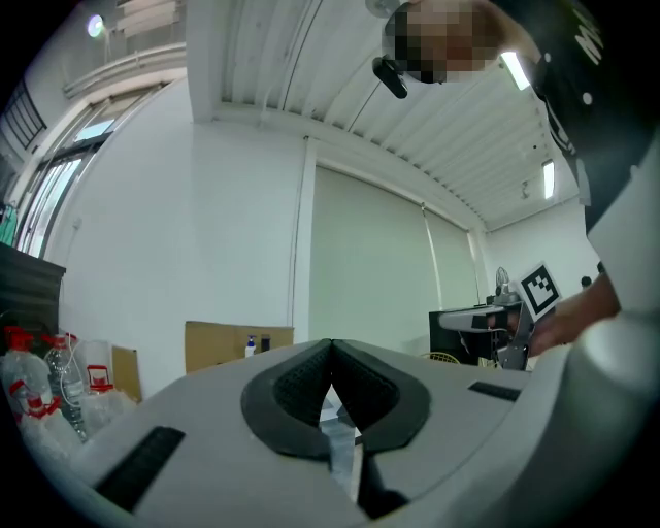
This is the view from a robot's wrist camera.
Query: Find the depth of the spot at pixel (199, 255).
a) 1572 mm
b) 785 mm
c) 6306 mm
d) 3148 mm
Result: b
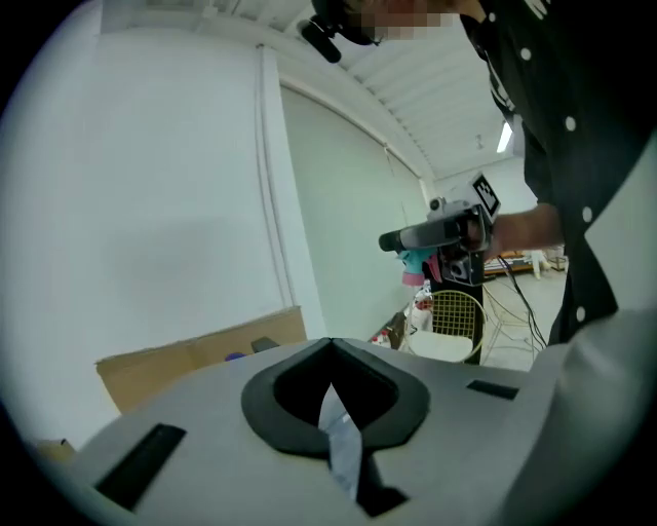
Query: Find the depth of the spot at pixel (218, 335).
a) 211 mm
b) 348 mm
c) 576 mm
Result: b
